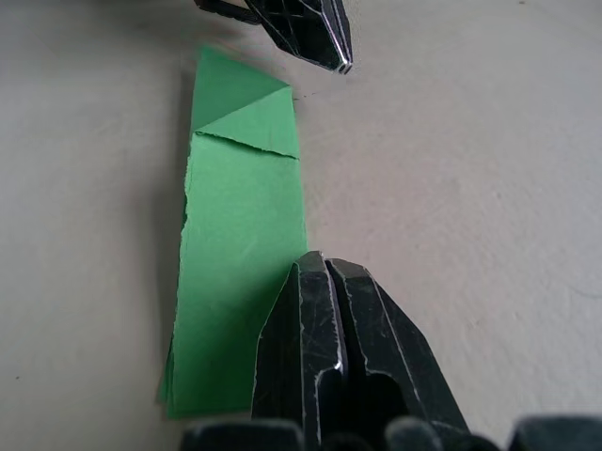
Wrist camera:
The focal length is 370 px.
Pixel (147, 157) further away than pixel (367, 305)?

Yes

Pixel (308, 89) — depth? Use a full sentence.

Looking through the camera, pixel (308, 89) is about 16.0 centimeters away.

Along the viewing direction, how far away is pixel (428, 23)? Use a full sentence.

Relative to the camera, pixel (428, 23) sits at a depth of 19.4 centimeters.

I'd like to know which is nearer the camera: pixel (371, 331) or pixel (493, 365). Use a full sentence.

Of pixel (371, 331) and pixel (493, 365), nearest the camera position is pixel (371, 331).

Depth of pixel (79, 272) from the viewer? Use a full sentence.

By my estimate, pixel (79, 272) is 10.3 centimeters from the camera.

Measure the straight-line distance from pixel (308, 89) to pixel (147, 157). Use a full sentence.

Measured in 3D, the distance from pixel (308, 89) to pixel (147, 157) is 7.4 centimeters.

